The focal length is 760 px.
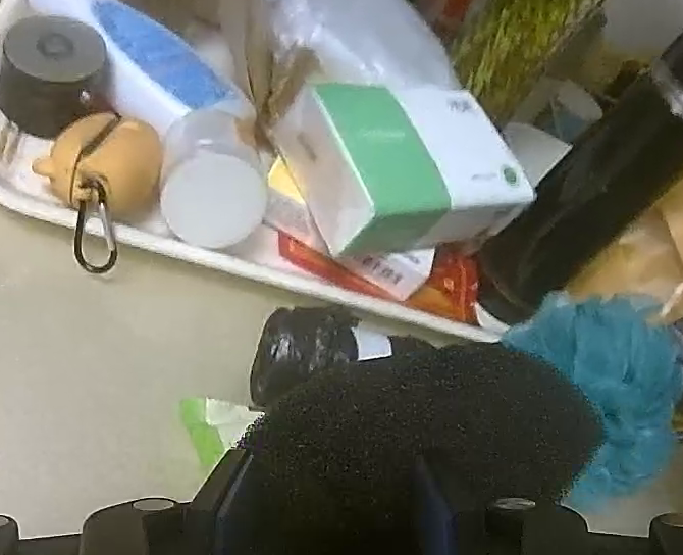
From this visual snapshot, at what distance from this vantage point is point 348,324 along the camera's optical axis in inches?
14.41

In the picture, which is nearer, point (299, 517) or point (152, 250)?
point (299, 517)

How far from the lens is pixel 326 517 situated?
0.443ft

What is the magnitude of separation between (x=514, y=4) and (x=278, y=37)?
0.170 meters

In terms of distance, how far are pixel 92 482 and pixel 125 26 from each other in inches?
10.70

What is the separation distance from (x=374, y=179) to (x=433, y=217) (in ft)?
0.152

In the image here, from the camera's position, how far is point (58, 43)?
0.381m

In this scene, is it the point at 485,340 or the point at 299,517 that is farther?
the point at 485,340

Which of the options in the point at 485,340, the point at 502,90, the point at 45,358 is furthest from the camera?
the point at 502,90

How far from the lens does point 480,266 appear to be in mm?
510

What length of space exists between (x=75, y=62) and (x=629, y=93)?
1.048ft

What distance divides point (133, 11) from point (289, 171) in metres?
0.147

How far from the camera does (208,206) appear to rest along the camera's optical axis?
37.1 centimetres

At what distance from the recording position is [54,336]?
0.327m

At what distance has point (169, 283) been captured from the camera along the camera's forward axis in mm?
383

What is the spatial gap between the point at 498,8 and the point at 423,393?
426 mm

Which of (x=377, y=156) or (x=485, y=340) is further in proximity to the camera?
(x=485, y=340)

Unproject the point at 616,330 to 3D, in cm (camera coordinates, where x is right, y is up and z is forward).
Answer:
(15.1, -2.8, 39.6)

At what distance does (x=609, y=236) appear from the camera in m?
0.469

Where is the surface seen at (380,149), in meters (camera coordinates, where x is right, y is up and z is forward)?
(0.021, 0.068, 0.401)

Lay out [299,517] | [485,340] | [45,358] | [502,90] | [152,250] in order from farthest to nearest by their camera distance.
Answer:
[502,90] > [485,340] > [152,250] > [45,358] > [299,517]

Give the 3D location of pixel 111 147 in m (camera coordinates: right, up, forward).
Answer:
(-0.111, 0.063, 0.352)

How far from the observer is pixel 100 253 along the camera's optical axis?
0.369 m
